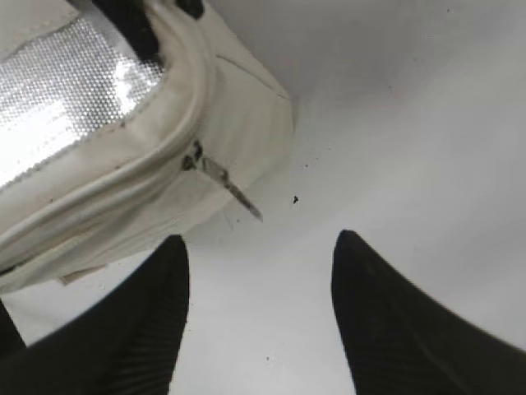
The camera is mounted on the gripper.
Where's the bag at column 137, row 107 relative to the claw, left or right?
Left.

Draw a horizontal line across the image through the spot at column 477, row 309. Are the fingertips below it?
No.

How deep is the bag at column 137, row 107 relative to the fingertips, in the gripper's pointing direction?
Around 1.5 centimetres.

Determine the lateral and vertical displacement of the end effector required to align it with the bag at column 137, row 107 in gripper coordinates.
Left 3.5 centimetres, then up 4.5 centimetres.

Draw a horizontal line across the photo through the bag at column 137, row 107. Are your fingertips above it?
No.

